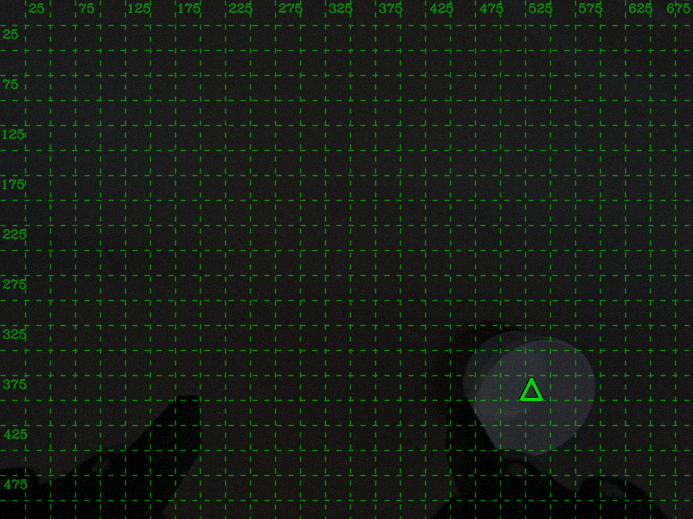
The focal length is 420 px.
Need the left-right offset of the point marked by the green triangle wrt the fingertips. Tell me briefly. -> 187 mm right, more or less.
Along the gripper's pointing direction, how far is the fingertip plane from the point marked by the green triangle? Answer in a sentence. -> It's 235 mm.
